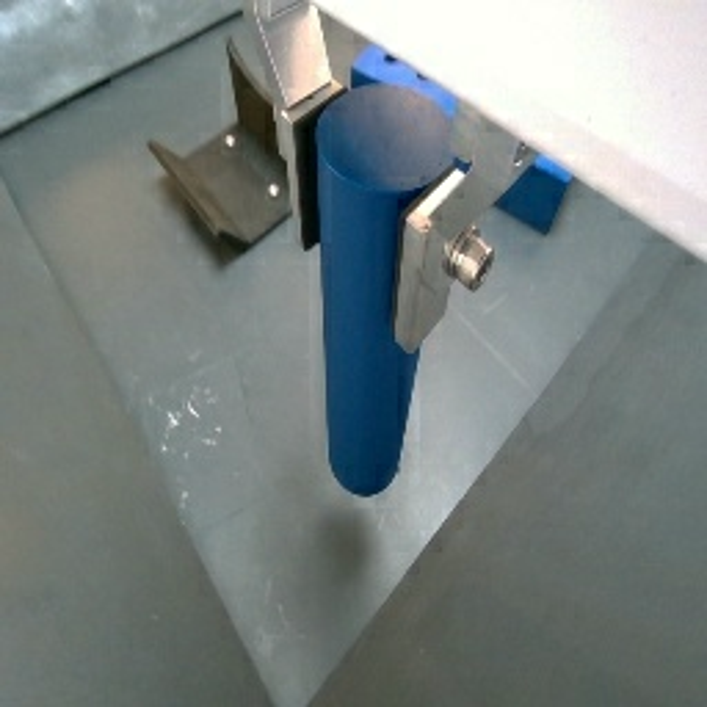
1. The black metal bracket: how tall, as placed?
Its top is 53 mm up.
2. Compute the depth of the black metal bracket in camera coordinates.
Its depth is about 428 mm.
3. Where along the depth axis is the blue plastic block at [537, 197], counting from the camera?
The camera is 398 mm from the blue plastic block at [537, 197].
